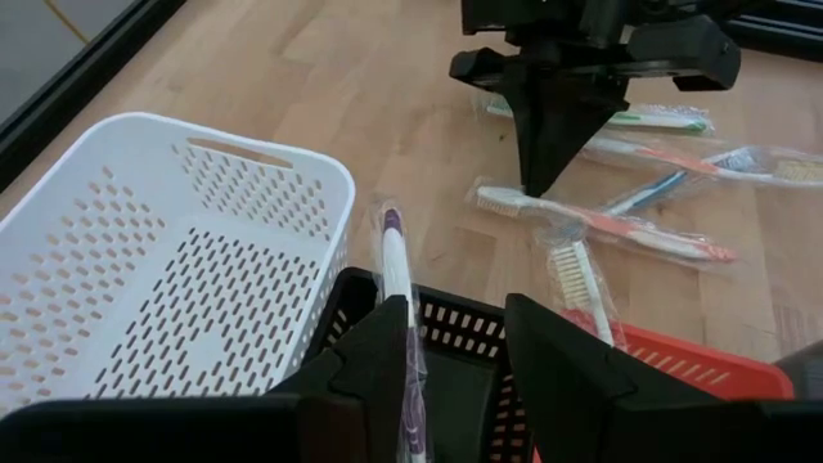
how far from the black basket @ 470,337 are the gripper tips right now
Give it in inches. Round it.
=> The gap between the jaw tips and the black basket @ 470,337 is about 5 inches.
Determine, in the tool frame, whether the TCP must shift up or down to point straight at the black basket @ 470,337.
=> In the gripper's own frame, pointing straight at the black basket @ 470,337 requires the gripper to move down.
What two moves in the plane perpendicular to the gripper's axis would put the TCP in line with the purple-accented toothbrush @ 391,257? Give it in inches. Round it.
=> The sideways and vertical offset from the gripper's axis to the purple-accented toothbrush @ 391,257 is 1 inch to the left and 1 inch down.
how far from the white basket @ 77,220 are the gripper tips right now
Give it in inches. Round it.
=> The gap between the jaw tips and the white basket @ 77,220 is about 8 inches.
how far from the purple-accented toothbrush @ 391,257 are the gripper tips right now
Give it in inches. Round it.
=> The gap between the jaw tips and the purple-accented toothbrush @ 391,257 is about 4 inches.
